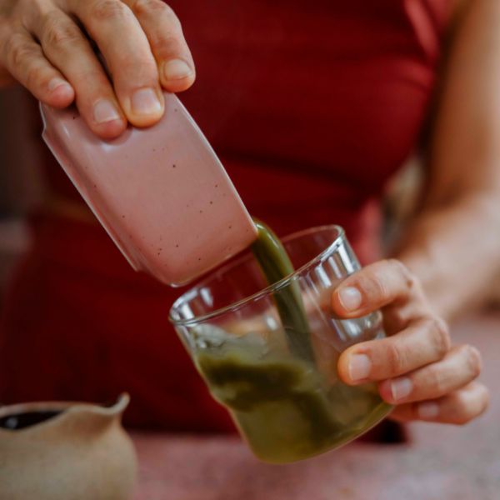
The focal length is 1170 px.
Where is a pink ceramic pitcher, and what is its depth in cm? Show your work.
Location: (154, 191)
Endpoints: (41, 106), (236, 252)
Apparent size = sqrt((236 - 41)**2 + (252 - 106)**2) = 244 px
Physical size ~ 9.6 cm
Distance = focal length * physical size / apparent size = 1170 * 9.6 / 244 = 46.0 cm
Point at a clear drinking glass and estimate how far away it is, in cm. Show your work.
Location: (282, 354)
Endpoints: (250, 252), (315, 454)
Apparent size = sqrt((315 - 250)**2 + (454 - 252)**2) = 212 px
Physical size ~ 9.0 cm
Distance = focal length * physical size / apparent size = 1170 * 9.0 / 212 = 49.7 cm
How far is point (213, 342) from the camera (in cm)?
50.1
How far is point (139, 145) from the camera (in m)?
0.453
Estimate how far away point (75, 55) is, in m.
0.464
